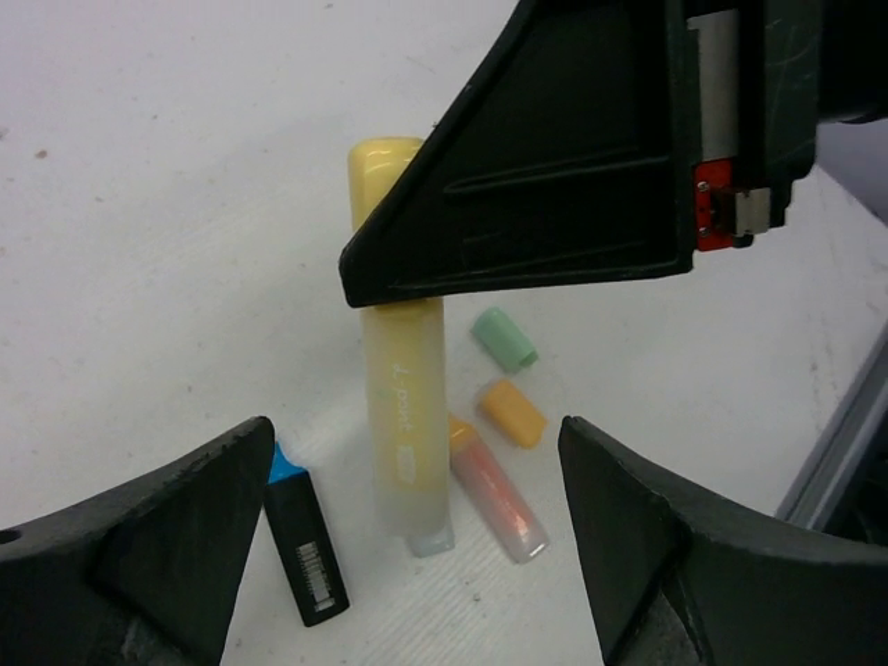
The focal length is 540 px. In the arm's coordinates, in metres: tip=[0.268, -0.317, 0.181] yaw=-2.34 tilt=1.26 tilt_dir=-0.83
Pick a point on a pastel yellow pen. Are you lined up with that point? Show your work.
Pastel yellow pen: pixel (403, 332)
Where the gripper would land if it went straight down: (418, 433)
Gap right in the image ~ -0.008 m
Gap up in the image ~ 0.023 m
Image right, in the arm's axes = (cos(yaw), sin(yaw)) = (cos(-2.34), sin(-2.34)) = (-0.696, -0.718)
Image up, in the arm's axes = (-sin(yaw), cos(yaw)) = (0.718, -0.696)
Move = gap right * image right + gap up * image up = -0.008 * (-0.696, -0.718) + 0.023 * (0.718, -0.696) = (0.022, -0.010) m
Target = tip + move = (0.268, -0.317) + (0.022, -0.010) = (0.290, -0.327) m
Distance to move = sqrt(0.022**2 + (-0.010)**2) = 0.024 m
Lined up (within 0.02 m)? 0.024 >= 0.02, so no
